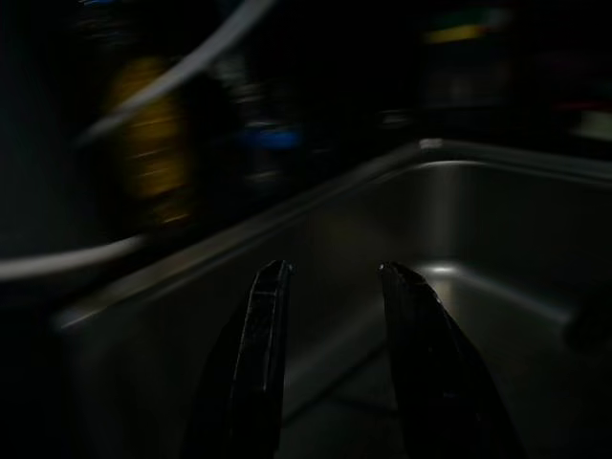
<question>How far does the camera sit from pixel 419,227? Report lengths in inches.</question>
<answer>22.2 in.</answer>
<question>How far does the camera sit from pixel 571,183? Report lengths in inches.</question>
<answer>17.8 in.</answer>
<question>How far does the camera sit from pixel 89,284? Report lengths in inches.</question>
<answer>12.9 in.</answer>
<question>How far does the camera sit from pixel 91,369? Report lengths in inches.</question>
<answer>10.9 in.</answer>
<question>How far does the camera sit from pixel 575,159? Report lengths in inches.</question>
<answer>18.1 in.</answer>
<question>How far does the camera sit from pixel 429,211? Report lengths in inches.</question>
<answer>21.9 in.</answer>
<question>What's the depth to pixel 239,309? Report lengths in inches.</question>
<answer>3.3 in.</answer>
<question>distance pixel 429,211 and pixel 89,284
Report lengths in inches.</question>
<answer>16.9 in.</answer>
